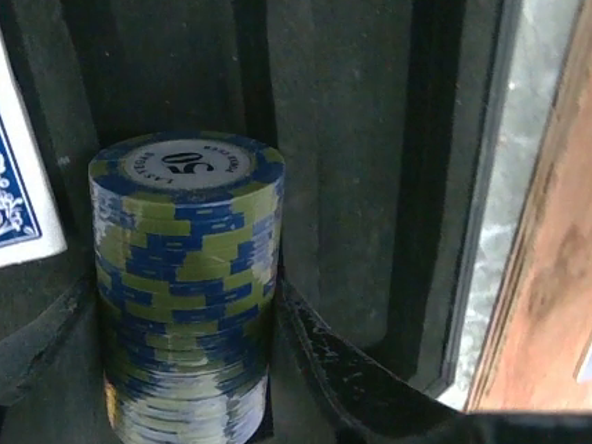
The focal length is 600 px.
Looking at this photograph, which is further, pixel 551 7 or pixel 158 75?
pixel 551 7

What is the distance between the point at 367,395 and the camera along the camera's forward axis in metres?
0.077

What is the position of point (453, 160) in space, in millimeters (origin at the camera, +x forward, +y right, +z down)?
(177, 44, -18)

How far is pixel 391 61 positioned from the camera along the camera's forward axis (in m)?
0.173

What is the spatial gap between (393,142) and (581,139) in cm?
10.5

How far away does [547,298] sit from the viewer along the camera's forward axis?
1.016 feet

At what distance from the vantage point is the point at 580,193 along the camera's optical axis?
0.894ft

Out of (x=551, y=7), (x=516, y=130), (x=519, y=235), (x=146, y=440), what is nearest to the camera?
(x=146, y=440)

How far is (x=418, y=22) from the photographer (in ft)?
0.544

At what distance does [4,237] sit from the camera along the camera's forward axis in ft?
0.400

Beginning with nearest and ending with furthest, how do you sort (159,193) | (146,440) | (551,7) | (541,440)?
(541,440) → (159,193) → (146,440) → (551,7)

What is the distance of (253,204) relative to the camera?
0.110 m

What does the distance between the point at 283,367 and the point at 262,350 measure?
4.3 centimetres

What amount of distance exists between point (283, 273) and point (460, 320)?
80 mm

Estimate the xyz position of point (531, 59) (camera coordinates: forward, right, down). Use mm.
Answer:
(236, 88, -61)

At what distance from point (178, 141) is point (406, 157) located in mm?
89

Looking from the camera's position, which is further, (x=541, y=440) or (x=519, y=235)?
(x=519, y=235)

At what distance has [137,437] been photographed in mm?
130

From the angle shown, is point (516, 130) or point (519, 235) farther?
point (519, 235)

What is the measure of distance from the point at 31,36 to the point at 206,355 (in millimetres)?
70

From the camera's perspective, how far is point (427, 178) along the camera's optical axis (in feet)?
0.619

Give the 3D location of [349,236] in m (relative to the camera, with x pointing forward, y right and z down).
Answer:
(0.206, 0.018, 0.005)
